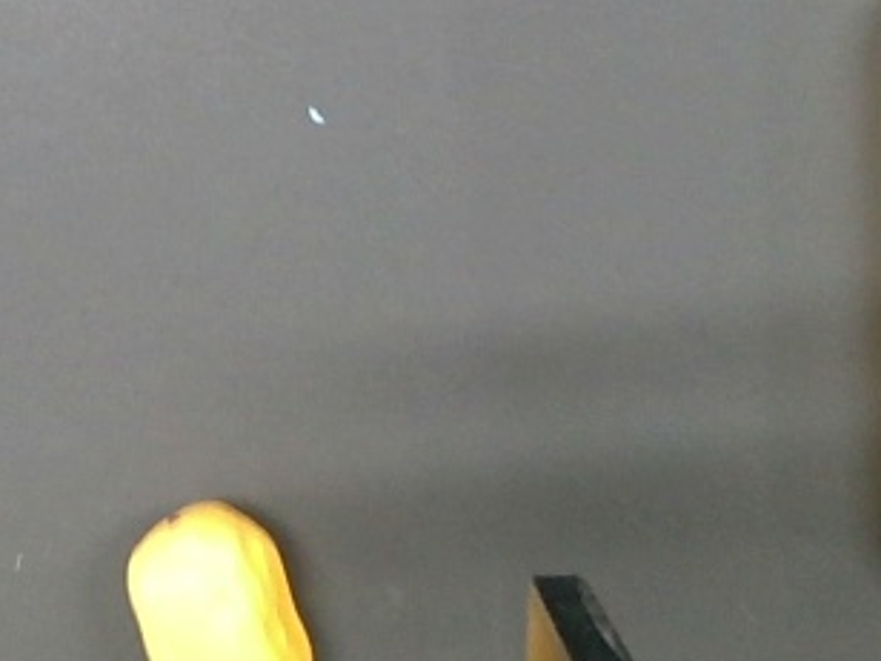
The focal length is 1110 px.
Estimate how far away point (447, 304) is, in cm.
45.2
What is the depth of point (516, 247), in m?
0.448
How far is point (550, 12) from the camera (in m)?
0.436
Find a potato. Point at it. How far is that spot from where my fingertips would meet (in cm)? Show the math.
Where the fingertips would meet: at (208, 651), depth ≈ 16.4 cm
Potato: at (227, 642), depth ≈ 42.3 cm
Forward = object depth − fingertip depth = 42.3 − 16.4 = 25.9 cm
Right of the fingertips ≈ -0.9 cm
Down from the fingertips ≈ 9.4 cm
Straight-line distance = √(forward² + right² + down²) = √(25.9² + (-0.9)² + 9.4²) = 27.6 cm
